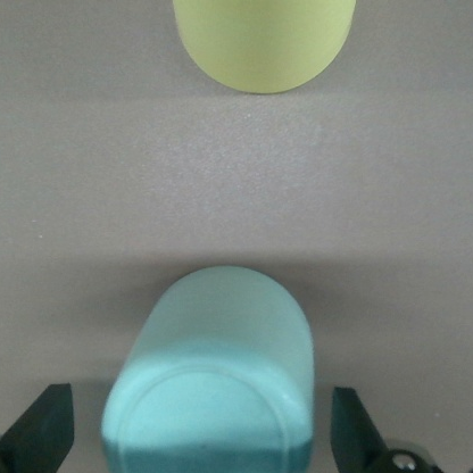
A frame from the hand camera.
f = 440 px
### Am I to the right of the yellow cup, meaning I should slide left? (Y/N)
N

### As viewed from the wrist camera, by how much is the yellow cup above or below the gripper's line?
129 mm up

